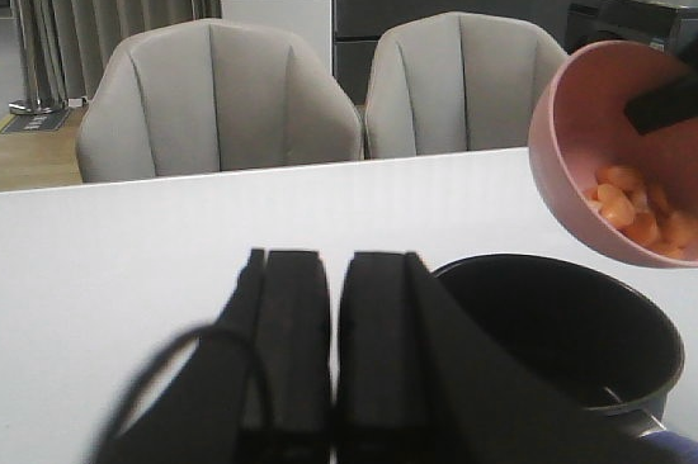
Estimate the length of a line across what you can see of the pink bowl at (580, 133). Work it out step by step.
True size ≈ 13.2 cm
Edges: (633, 42), (633, 264)
Size in pixels = 264 − 42 = 222 px
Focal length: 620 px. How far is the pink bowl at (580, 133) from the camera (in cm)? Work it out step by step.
Distance from the camera = focal length × true size ÷ size in pixels = 620 × 13.2 ÷ 222 = 36.9 cm
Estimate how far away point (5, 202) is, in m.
0.783
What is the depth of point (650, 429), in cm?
33.4
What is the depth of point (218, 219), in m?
0.741
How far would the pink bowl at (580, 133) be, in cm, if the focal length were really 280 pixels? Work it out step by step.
Distance from the camera = focal length × true size ÷ size in pixels = 280 × 13.2 ÷ 222 = 16.6 cm
